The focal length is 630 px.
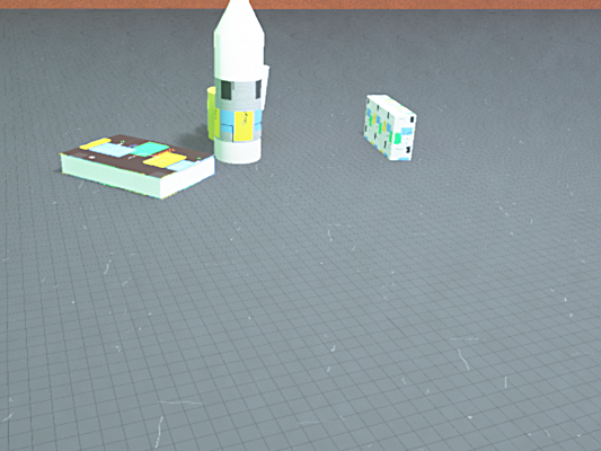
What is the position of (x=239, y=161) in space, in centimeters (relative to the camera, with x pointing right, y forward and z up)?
(-11.5, 118.7, 12.0)

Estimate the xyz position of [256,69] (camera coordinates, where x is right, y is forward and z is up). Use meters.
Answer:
(-0.079, 1.133, 0.281)

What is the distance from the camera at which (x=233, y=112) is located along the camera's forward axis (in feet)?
3.765

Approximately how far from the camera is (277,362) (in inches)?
24.83

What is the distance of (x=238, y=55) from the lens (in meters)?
1.107

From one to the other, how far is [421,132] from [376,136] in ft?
0.586

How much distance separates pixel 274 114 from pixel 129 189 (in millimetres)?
593

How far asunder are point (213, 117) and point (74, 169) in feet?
1.080

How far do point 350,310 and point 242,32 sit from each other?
590 mm

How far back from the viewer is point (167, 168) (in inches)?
40.81

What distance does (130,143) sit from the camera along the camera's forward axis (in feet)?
3.778

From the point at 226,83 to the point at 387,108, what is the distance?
1.089 feet

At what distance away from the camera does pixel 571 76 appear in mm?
2218

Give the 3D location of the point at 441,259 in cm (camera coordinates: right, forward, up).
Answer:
(19.0, 85.9, -4.6)

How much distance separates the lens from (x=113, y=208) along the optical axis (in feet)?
3.166

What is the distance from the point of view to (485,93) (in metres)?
1.889

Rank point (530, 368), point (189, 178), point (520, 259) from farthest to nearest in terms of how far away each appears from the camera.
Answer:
point (189, 178), point (520, 259), point (530, 368)

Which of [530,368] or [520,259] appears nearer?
[530,368]

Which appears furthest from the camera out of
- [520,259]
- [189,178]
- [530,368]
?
[189,178]

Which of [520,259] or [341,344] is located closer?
[341,344]

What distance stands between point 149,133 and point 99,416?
0.888m

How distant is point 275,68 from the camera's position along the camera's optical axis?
2.115 meters
